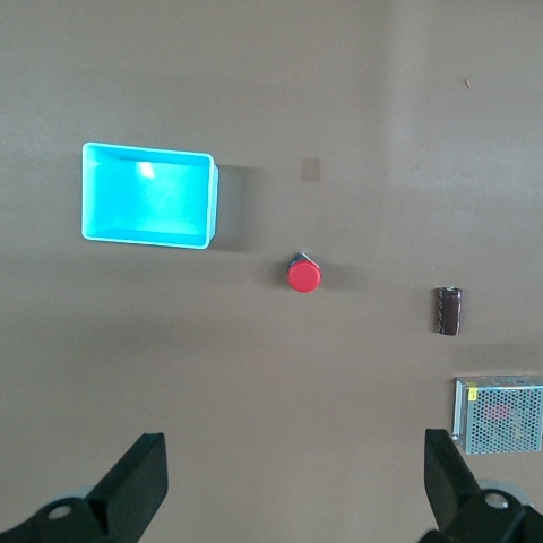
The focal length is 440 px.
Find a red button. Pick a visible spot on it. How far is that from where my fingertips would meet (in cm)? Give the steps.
Where the fingertips would meet: pixel (298, 442), depth ≈ 16.4 cm
Red button: pixel (303, 274), depth ≈ 51.6 cm
Forward = object depth - fingertip depth = 51.6 - 16.4 = 35.2 cm
Right of the fingertips ≈ -1.6 cm
Down from the fingertips ≈ -6.5 cm
Total distance = √(forward² + right² + down²) = √(35.2² + (-1.6)² + (-6.5)²) = 35.8 cm
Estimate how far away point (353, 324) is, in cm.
60.7
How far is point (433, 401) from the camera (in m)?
0.63
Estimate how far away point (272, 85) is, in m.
0.55
